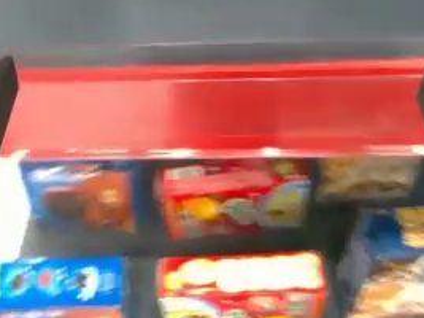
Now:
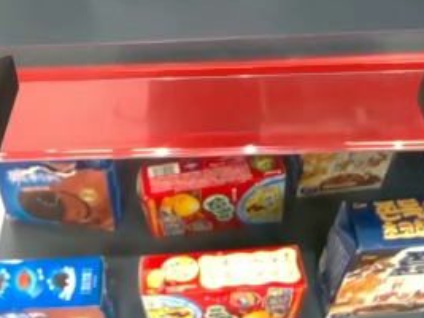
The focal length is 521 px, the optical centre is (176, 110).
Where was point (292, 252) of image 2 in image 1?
[313, 257]
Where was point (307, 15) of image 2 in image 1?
[328, 19]
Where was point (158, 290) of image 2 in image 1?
[176, 292]
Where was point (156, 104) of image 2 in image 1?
[174, 105]
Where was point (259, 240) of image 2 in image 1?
[279, 245]
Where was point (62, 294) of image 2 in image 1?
[82, 294]
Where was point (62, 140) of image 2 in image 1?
[82, 141]
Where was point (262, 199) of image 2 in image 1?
[282, 204]
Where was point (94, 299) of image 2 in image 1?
[113, 300]
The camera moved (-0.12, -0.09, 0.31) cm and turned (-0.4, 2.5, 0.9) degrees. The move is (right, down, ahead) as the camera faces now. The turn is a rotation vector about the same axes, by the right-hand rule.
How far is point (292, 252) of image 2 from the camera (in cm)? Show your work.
Match in image 1: (313, 257)
Lens distortion: small
Corrected for the turn = (313, 257) rotated by (0.4, -2.5, -0.9) degrees = (291, 250)
Shift in y = 250 - 252 = -2 px, too small to triangulate
Estimated depth ~ 48.1 cm
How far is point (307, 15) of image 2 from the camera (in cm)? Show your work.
Match in image 1: (328, 19)
Lens distortion: small
Corrected for the turn = (328, 19) rotated by (0.4, -2.5, -0.9) degrees = (302, 14)
Shift in x = 302 - 307 = -5 px, too small to triangulate
Estimated depth ~ 21.6 cm
